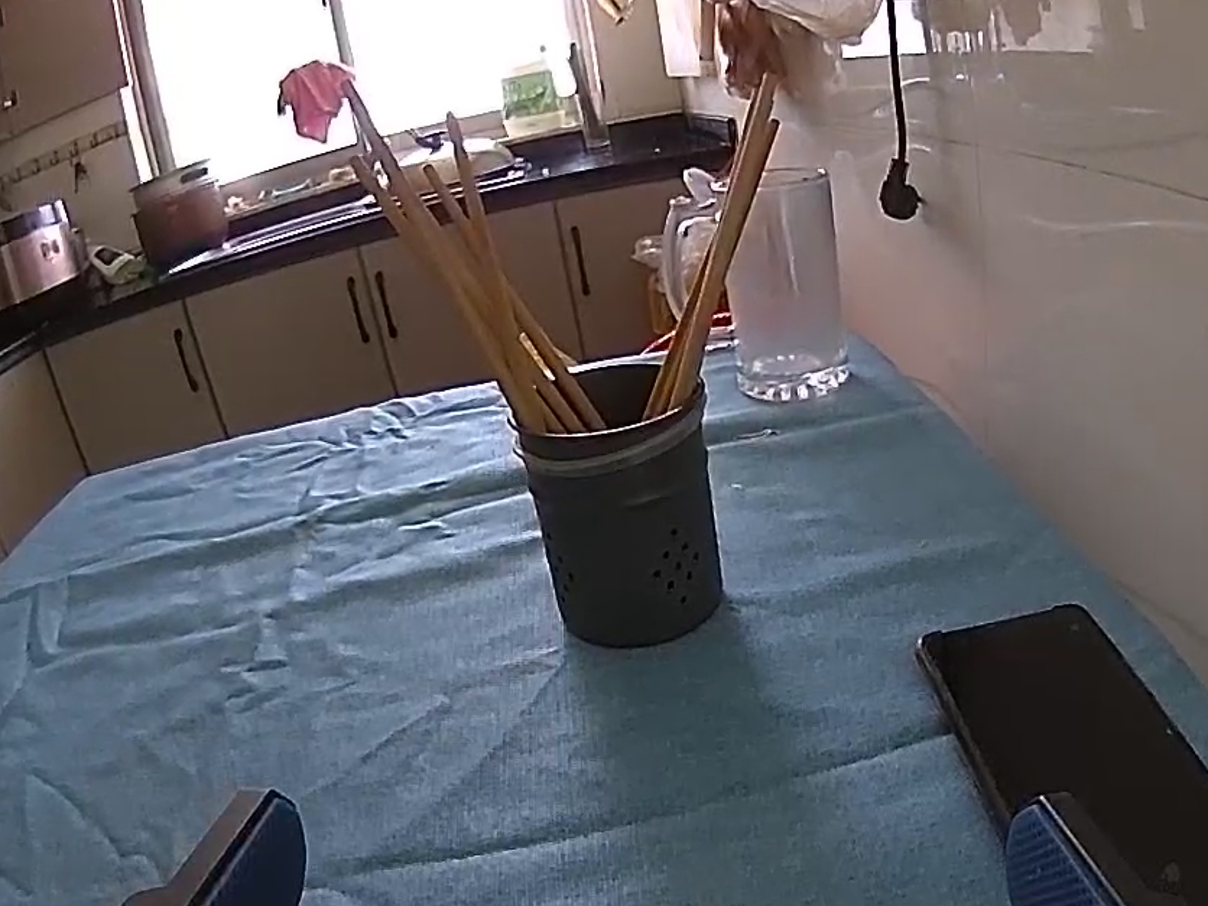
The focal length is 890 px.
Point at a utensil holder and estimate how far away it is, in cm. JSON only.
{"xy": [635, 515], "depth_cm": 34.4}
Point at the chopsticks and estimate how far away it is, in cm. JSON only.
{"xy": [467, 283], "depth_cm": 34.7}
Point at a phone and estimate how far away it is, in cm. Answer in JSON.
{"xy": [1088, 746], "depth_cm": 26.9}
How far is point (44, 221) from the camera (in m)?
1.42
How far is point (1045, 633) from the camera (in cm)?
32.3
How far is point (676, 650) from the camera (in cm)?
36.9
